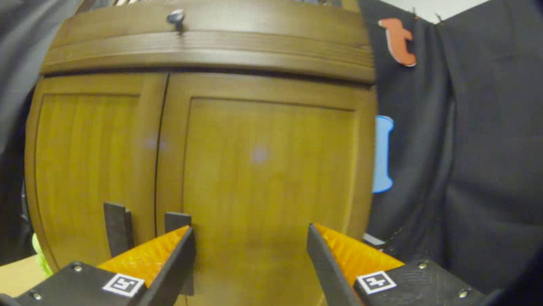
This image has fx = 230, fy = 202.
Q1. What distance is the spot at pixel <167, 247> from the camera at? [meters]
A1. 0.124 meters

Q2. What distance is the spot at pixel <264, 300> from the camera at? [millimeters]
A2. 256 millimeters

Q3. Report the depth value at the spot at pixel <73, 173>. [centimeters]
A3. 22.5 centimeters

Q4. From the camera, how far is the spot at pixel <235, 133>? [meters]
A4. 0.255 meters

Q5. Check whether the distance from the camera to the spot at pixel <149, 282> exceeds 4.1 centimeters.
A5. Yes

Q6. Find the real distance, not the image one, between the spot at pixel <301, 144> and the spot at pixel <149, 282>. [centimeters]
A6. 22.4 centimeters

